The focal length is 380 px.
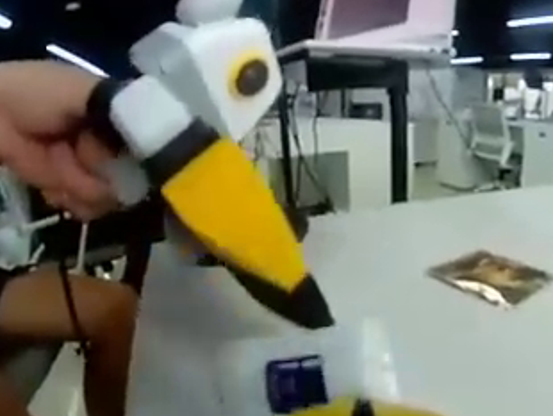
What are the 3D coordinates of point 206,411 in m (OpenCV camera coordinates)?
(-0.030, 0.076, 0.127)

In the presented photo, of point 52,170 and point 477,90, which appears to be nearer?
point 52,170

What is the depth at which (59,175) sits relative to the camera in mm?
184

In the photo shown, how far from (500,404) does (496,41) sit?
5.859m

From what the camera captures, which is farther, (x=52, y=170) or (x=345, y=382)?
(x=52, y=170)

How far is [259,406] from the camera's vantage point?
0.122 meters

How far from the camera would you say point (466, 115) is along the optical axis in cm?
329.2

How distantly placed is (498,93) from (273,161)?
4388mm

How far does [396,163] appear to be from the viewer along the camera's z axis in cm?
72.4

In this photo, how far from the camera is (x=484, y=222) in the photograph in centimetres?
30.2

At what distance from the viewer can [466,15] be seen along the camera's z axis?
14.511 feet

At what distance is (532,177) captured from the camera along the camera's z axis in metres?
2.446

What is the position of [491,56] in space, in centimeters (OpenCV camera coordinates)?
(302.8, -236.2, 456.3)

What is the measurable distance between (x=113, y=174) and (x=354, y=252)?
0.175 metres

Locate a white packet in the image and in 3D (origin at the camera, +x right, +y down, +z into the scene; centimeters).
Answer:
(298, 381), at (0.6, 6.2, 12.5)

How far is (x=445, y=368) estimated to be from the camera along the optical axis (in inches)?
5.17

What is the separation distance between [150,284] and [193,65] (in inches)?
5.80

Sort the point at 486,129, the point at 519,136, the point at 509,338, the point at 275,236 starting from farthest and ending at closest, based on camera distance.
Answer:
the point at 486,129 > the point at 519,136 > the point at 509,338 > the point at 275,236
